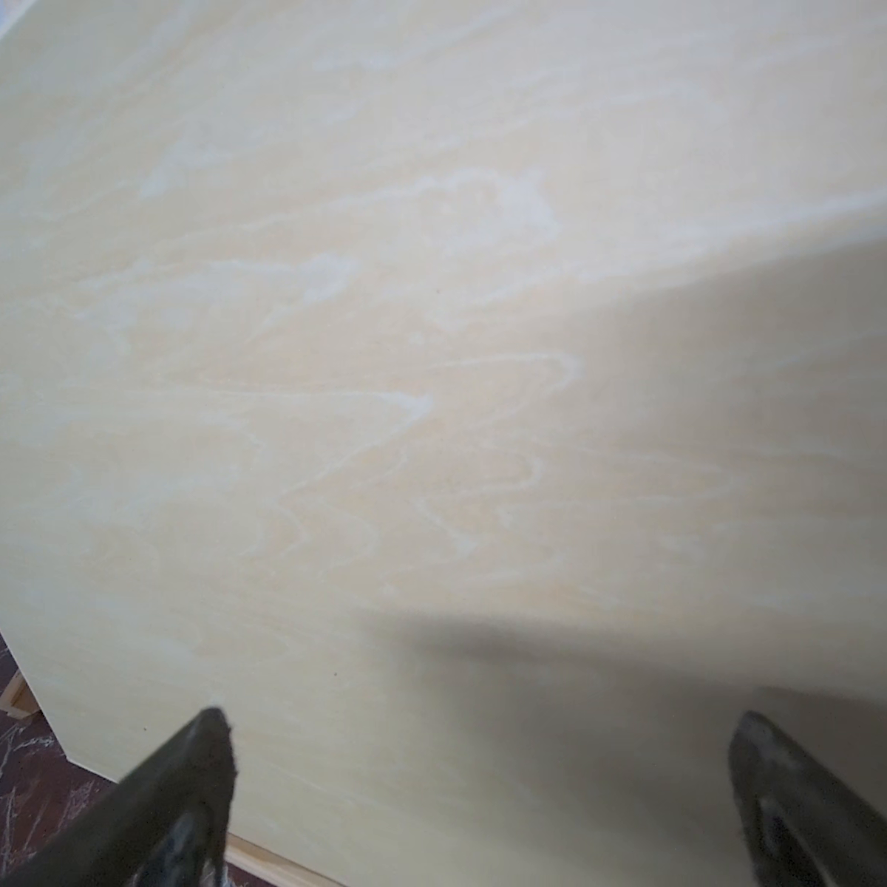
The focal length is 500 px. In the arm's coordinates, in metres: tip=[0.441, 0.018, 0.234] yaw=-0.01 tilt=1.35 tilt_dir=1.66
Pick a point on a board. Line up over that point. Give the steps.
Board: pixel (519, 386)
Spot straight below the gripper: (577, 840)
Offset right in the picture ~ 0.024 m (as if seen from straight overhead; perspective puts the point's pixel left of the landing spot)
Offset up in the picture ~ 0.046 m
Picture right, in the arm's axes = (cos(yaw), sin(yaw)) = (cos(-0.01), sin(-0.01)) = (1.000, -0.010)
Picture up, in the arm's axes = (-sin(yaw), cos(yaw)) = (0.010, 1.000)
Move = offset right * picture right + offset up * picture up = 0.024 * (1.000, -0.010) + 0.046 * (0.010, 1.000) = (0.024, 0.046) m
New position = tip + move = (0.441, 0.018) + (0.024, 0.046) = (0.465, 0.064) m
Length of the move = sqrt(0.024**2 + 0.046**2) = 0.052 m
Lined up to begin with (within 0.02 m)? 0.052 >= 0.02, so no
